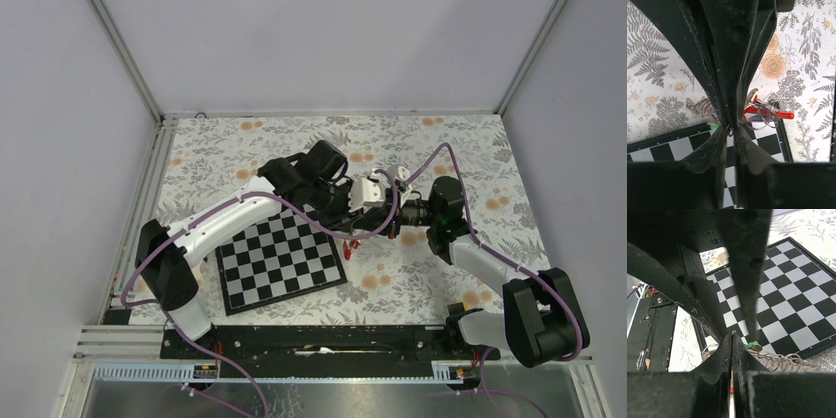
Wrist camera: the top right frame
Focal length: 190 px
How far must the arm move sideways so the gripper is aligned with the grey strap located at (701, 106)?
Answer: Left: 5.5 cm
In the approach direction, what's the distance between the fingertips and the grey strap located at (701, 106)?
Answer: 12.9 cm
